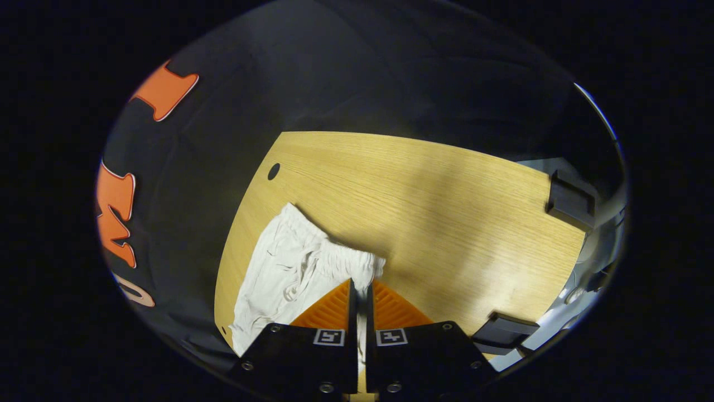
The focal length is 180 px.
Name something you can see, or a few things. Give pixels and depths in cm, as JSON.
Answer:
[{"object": "table", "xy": [446, 223], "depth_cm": 17.5}, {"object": "trousers", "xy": [284, 273], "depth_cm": 25.2}]

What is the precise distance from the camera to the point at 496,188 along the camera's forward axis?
156mm

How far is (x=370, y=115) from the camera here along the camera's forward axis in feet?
1.833

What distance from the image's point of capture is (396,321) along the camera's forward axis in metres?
0.077

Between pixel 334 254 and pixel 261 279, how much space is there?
0.700 ft

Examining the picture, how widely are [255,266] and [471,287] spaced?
37.4 cm

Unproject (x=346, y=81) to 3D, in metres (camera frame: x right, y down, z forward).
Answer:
(-0.039, -0.461, 0.448)

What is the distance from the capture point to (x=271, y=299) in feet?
0.820

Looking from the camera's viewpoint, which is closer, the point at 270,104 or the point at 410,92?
the point at 270,104

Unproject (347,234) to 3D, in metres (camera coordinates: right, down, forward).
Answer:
(-0.014, 0.044, 0.235)

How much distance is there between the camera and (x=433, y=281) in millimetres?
157

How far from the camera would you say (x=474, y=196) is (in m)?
0.168

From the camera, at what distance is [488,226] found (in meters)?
0.148

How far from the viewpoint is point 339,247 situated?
191 mm

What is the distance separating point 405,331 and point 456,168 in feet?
0.661

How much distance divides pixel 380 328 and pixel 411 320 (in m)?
0.019

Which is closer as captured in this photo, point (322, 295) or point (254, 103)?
point (322, 295)

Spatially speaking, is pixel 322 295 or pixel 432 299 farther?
pixel 322 295
